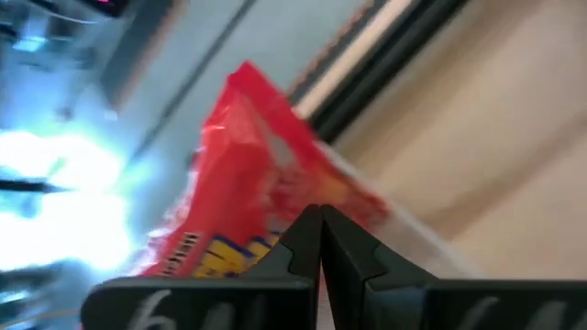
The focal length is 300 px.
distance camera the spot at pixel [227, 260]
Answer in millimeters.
127 millimeters
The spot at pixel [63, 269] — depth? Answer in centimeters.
206.2 centimeters
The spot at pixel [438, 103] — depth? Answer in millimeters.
177 millimeters
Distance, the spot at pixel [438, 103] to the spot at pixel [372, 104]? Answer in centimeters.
4.0 centimeters
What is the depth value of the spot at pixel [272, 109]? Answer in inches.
4.5 inches
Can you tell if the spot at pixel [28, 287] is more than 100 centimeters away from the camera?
Yes
